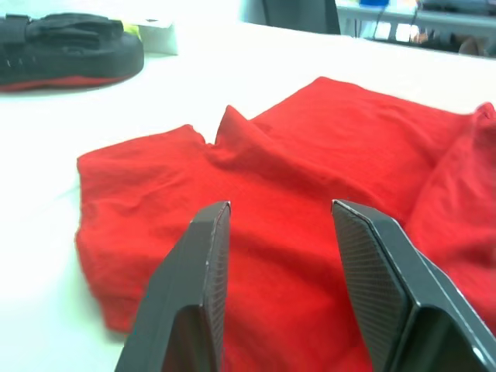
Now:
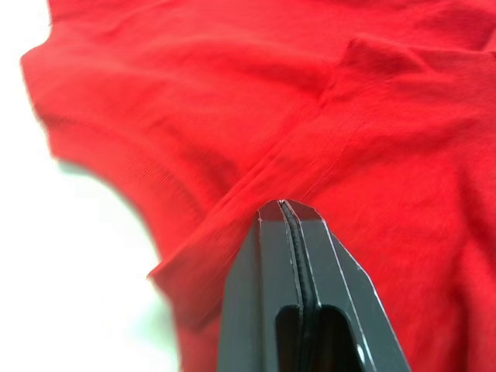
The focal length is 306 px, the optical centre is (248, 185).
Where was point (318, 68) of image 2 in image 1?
[300, 255]
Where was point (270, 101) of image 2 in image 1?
[270, 278]
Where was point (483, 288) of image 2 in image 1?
out of view
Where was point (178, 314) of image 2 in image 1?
out of view
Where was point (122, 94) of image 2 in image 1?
[154, 266]
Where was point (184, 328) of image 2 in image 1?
out of view
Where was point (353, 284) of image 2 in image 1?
on the gripper
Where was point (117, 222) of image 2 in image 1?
out of view
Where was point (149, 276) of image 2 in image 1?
out of view
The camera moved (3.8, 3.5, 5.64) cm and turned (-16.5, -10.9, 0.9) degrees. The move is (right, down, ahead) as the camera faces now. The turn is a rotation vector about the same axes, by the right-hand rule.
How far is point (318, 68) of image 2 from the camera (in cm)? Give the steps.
Same point in image 1: (300, 255)
Lens distortion: small
With the camera's turn undone = (300, 255) rotated by (16.5, 10.9, -0.9) degrees = (361, 165)
Disparity in y = 165 - 68 = 97 px
Pixels from centre = 165 - 185 = -20 px
Depth = (focal length * move down - pixels from centre * move ahead) / disparity = (306 * 3.5 - (-20) * 5.64) / 97 = (1071 - (-112.8)) / 97 = 1183.8 / 97 = 12.2 cm
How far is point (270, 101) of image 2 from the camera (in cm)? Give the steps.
Same point in image 1: (270, 278)
Lens distortion: small
With the camera's turn undone = (270, 278) rotated by (16.5, 10.9, -0.9) degrees = (329, 188)
Disparity in y = 188 - 101 = 87 px
Pixels from centre = 188 - 185 = 3 px
Depth = (focal length * move down - pixels from centre * move ahead) / disparity = (306 * 3.5 - 3 * 5.64) / 87 = (1071 - 16.92) / 87 = 1054.08 / 87 = 12.1 cm
